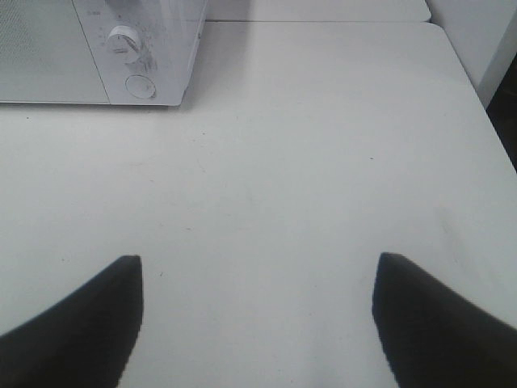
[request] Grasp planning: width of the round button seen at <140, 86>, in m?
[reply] 0.035 m, roughly.
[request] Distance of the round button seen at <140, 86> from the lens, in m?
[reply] That's 0.501 m.
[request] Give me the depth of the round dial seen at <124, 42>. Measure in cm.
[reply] It's roughly 43.6 cm from the lens.
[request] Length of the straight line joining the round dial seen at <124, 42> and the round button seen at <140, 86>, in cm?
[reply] About 7.3 cm.
